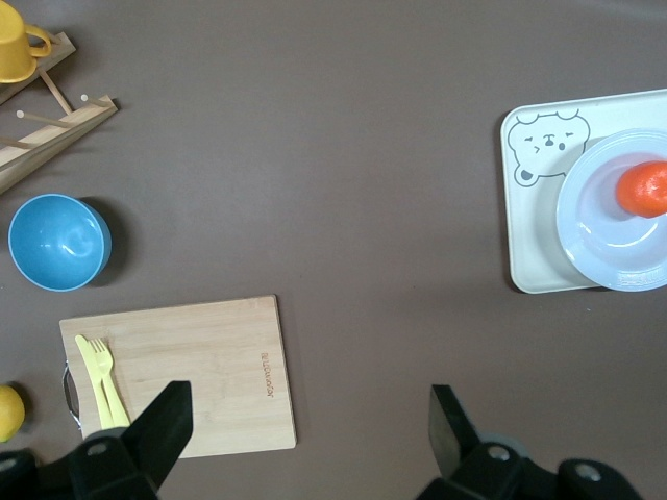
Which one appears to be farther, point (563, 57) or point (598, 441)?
point (598, 441)

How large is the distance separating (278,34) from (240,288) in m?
0.367

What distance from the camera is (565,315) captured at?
597 mm

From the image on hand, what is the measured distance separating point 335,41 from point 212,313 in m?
0.427

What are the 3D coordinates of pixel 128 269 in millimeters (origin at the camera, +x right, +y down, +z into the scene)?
(-313, 22, 605)

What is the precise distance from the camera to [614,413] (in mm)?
608

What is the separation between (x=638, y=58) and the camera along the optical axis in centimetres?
55.7

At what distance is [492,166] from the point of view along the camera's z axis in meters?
0.577

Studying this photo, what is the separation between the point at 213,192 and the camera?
1.936ft

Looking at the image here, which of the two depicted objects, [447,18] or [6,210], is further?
[6,210]

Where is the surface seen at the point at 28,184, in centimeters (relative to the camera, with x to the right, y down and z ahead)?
(-45.8, -10.4, 59.5)

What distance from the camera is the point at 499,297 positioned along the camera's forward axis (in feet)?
1.959

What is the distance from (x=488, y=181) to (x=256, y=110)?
1.138ft

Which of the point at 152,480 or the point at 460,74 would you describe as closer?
the point at 152,480

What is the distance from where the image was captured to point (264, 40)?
565 mm

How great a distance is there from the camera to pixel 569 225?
0.580 m

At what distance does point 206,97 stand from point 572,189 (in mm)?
540

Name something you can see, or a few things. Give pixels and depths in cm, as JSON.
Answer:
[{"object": "tray", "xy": [526, 208], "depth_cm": 57.9}, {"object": "plate", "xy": [594, 245], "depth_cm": 58.2}]
